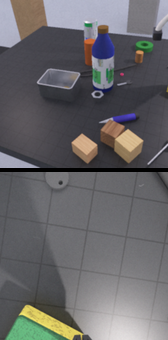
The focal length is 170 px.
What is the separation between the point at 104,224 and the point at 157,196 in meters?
0.056

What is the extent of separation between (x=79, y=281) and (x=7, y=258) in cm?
6.9

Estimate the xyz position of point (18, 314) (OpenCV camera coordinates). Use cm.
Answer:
(-6.1, 5.4, 15.4)

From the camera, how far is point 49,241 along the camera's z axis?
0.154 meters

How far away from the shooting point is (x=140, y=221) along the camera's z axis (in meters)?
0.162

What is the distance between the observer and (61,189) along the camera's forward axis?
15.3cm

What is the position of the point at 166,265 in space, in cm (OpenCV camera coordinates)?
(7.8, 0.9, 16.7)

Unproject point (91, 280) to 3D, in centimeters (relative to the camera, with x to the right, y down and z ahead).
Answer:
(0.7, 2.3, 16.0)

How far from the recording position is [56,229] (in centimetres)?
15.4

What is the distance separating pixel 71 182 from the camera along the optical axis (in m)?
0.153

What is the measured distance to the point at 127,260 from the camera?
16.3 centimetres

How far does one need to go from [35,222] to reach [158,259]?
0.395 feet

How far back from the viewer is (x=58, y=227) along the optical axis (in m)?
0.154

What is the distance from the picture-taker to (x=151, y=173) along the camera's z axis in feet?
0.529

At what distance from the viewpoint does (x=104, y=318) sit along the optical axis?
16.3 centimetres

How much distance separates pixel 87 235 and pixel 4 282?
88 mm
